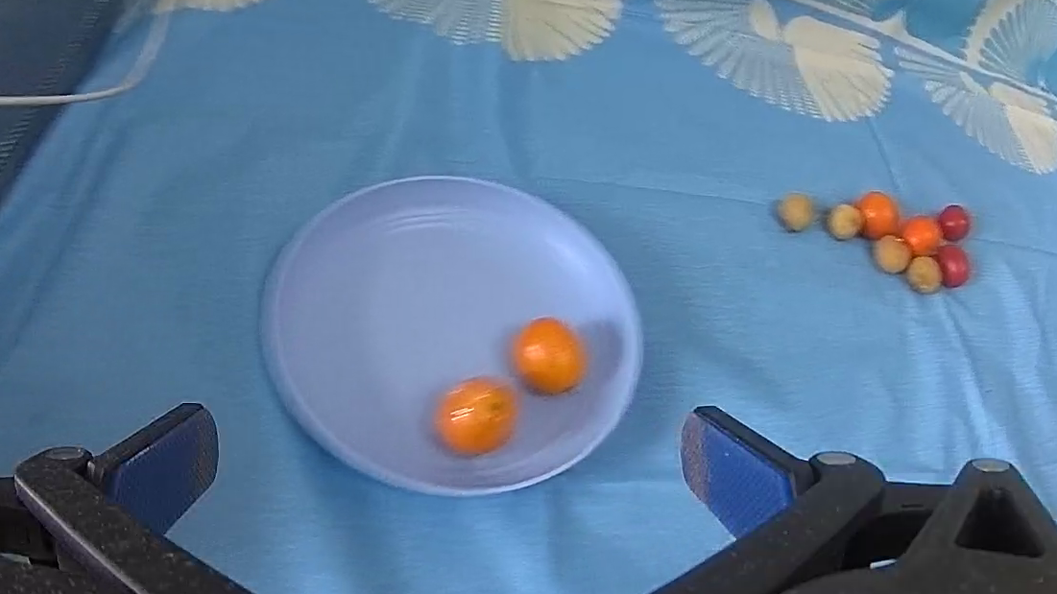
For a grab at the centre of this view, which way would the grab be too far relative to the tan round fruit @ <893, 253>, right or left?
=> left
Which of the image's two halves, right or left, should you print if you want the tan round fruit @ <893, 253> out of the print?
=> left
